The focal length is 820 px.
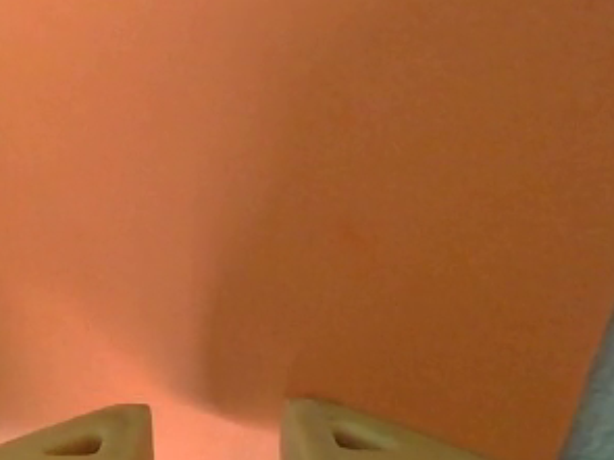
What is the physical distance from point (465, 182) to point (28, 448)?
48 millimetres

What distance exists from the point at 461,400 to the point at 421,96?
0.097 ft

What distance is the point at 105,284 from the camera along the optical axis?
101 mm

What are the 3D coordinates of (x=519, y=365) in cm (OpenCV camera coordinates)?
(1.8, 1.1, 7.4)

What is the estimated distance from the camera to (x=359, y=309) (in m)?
0.081

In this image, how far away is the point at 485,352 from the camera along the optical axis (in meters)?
0.076

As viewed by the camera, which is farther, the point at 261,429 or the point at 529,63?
the point at 261,429

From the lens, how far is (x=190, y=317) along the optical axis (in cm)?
9.5

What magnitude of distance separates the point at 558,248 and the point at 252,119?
0.029 meters

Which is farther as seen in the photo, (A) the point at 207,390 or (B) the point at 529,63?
(A) the point at 207,390

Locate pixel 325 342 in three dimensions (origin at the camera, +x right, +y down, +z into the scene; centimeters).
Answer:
(0.2, 1.1, 8.6)

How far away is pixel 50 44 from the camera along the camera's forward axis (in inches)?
3.43

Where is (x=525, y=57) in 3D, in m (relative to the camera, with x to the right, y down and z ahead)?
(0.016, -0.013, 0.061)

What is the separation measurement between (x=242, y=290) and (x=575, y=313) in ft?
0.112

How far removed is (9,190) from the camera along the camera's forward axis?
0.334ft

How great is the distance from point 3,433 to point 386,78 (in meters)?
0.089

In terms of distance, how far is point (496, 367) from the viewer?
76mm

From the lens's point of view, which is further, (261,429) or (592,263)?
(261,429)

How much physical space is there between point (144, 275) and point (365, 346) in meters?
0.029

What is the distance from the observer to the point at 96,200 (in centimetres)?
9.5

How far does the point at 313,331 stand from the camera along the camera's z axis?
0.086m
